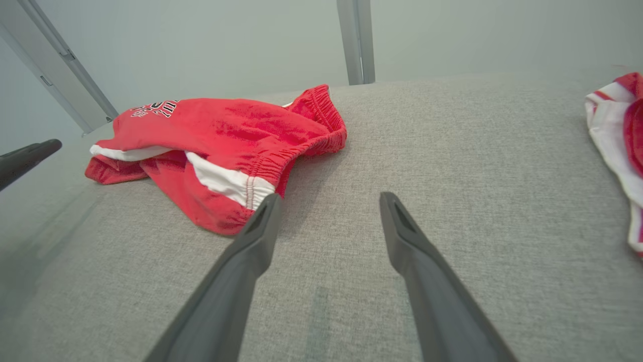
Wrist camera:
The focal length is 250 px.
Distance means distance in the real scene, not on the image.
> Find the distance between point (326, 70) and point (367, 32). Answer in a sentence.
My estimate is 13.5 cm.
> Length of the straight line joining point (86, 152) and point (589, 140)? Answer in a sentence.
The distance is about 63.0 cm.
> How far back from the lens is point (67, 127)? Answer in a sentence.
Its depth is about 85.3 cm.
